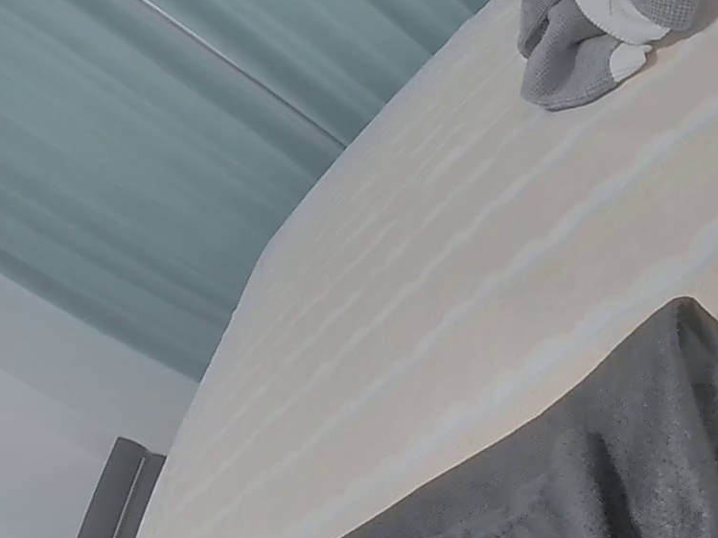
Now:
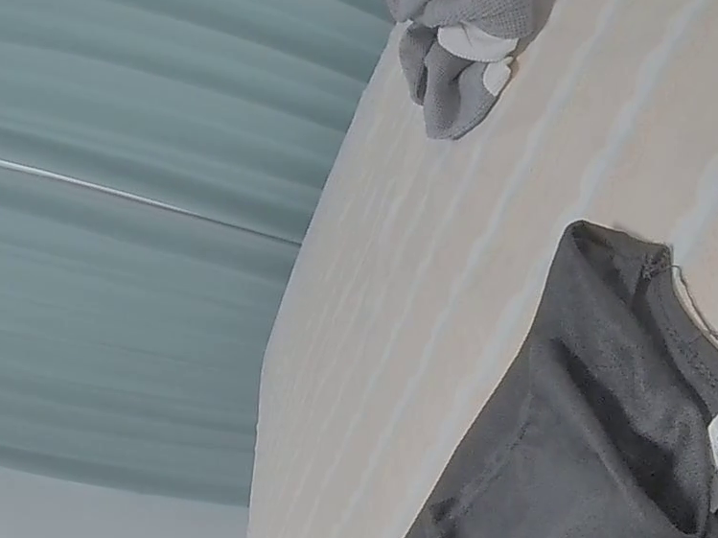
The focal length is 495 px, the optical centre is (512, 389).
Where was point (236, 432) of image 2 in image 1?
[213, 307]
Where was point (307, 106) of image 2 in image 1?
[401, 12]
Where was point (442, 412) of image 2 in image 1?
[418, 426]
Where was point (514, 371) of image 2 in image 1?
[526, 439]
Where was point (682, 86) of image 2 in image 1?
out of view
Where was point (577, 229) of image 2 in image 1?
[683, 310]
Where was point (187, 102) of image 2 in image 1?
out of view
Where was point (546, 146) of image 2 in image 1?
[664, 169]
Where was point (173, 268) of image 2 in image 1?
[210, 123]
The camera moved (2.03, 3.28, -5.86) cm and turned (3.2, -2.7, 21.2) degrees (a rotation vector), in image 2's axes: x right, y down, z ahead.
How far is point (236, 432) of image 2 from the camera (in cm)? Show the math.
Match in image 1: (213, 307)
Lens distortion: too large to triangulate
Estimated depth ≈ 217.5 cm
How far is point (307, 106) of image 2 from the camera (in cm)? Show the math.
Match in image 1: (401, 12)
Lens distortion: too large to triangulate
Estimated depth ≈ 133.6 cm
